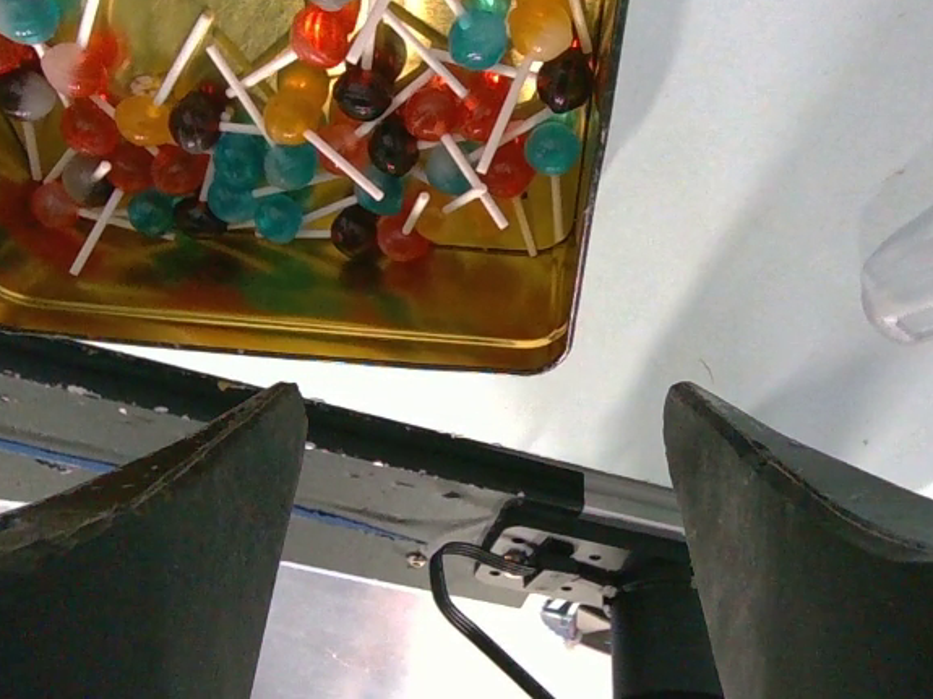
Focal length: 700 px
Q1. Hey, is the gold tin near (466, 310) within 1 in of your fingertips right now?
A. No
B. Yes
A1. A. No

